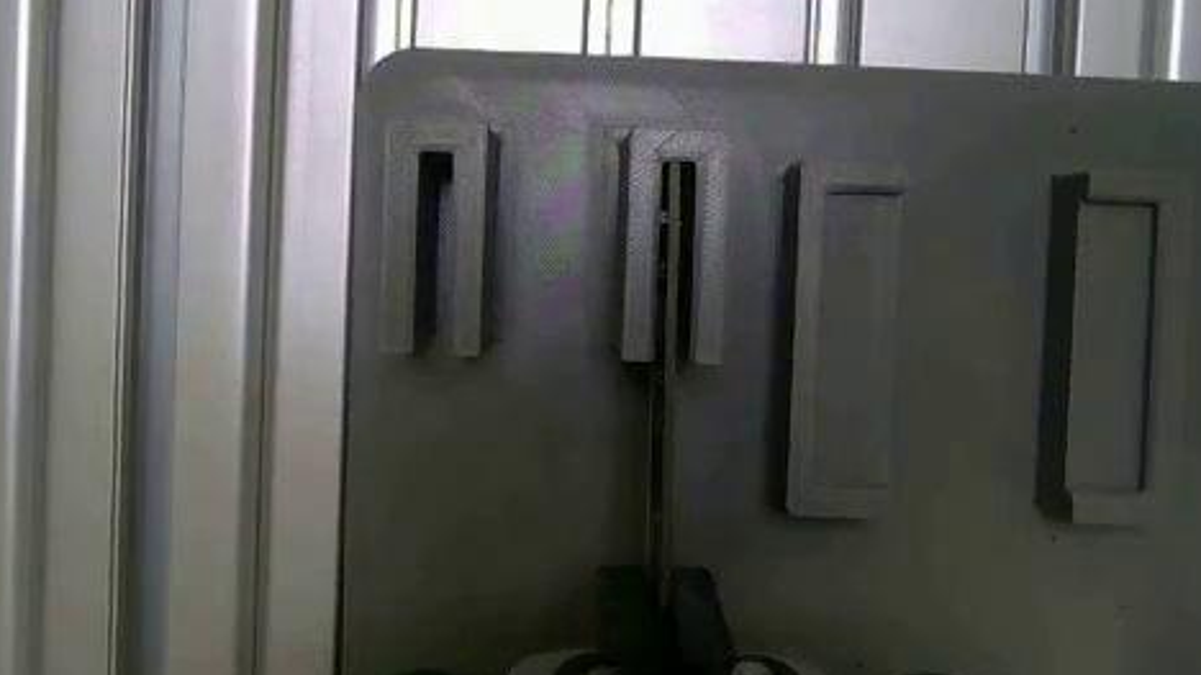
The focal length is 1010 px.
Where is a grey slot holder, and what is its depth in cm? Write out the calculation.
Pixel: (1120, 245)
Opposite edges: (1106, 521), (1125, 173)
Apparent span = sqrt((1125 - 1106)**2 + (521 - 173)**2) = 349 px
Real span ~ 5.8 cm
Distance = focal length * real span / apparent span = 1010 * 5.8 / 349 = 16.8 cm
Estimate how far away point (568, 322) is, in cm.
17.3
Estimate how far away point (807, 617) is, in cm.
17.5
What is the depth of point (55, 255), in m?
0.178
